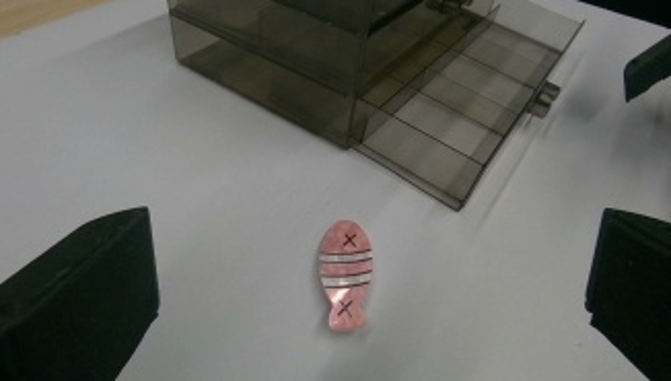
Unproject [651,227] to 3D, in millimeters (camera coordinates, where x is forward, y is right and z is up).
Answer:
(79, 56, -7)

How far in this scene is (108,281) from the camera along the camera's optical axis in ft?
0.236

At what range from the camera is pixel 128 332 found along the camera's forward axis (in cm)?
7.8

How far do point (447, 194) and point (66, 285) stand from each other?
0.642 feet

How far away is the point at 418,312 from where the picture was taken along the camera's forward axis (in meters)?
0.187

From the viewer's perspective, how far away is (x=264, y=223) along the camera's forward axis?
209 mm

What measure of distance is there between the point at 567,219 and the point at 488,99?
10.4cm

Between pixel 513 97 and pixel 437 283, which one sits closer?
pixel 437 283

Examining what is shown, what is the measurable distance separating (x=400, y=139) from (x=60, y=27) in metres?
0.242

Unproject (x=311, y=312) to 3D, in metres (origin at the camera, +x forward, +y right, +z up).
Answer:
(0.181, -0.010, -0.049)

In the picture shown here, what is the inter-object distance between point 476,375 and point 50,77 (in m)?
0.277

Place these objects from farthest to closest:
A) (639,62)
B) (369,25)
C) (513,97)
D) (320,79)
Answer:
(513,97) > (639,62) > (320,79) > (369,25)

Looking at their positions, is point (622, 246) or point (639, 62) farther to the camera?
point (639, 62)

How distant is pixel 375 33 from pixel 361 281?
0.113 metres

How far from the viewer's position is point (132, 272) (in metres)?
0.079

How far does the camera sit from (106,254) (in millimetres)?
71

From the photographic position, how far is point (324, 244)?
0.656 feet

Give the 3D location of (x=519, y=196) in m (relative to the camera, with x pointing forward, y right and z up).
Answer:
(0.244, 0.100, -0.003)

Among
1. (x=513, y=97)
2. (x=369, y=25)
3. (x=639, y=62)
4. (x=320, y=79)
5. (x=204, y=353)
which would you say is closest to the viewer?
(x=204, y=353)

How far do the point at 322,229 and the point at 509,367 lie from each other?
98mm

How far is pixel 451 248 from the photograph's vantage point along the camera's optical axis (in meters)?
0.213

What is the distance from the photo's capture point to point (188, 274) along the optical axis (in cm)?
18.5

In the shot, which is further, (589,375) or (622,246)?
(589,375)
